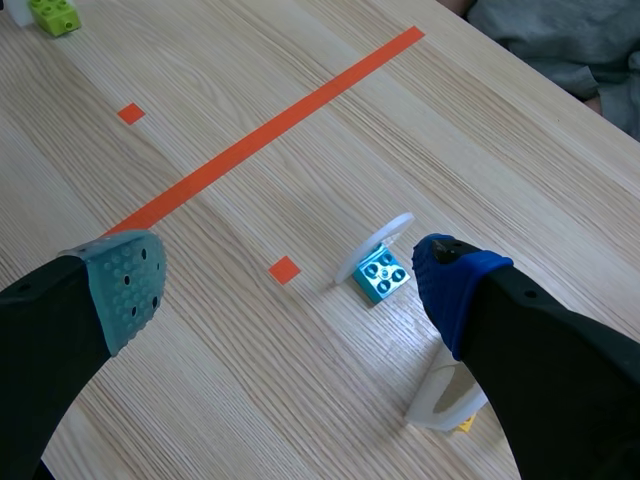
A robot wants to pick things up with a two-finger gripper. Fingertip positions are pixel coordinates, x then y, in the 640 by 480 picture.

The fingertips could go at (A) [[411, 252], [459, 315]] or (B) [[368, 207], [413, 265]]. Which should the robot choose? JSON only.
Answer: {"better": "B", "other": "misses"}

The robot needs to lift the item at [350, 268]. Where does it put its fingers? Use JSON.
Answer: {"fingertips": [[365, 229], [389, 261]]}

